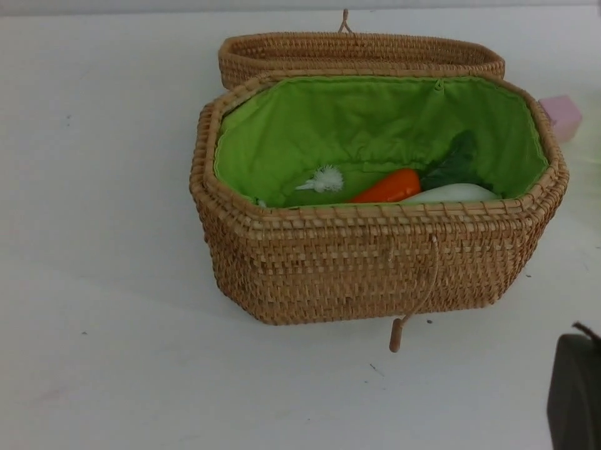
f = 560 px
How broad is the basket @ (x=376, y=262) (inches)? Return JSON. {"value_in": 10.2}
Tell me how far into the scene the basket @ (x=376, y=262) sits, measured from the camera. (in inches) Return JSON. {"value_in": 14.7}
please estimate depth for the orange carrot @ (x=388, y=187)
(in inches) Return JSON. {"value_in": 19.2}
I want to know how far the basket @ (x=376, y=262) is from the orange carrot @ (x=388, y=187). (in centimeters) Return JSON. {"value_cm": 12.9}
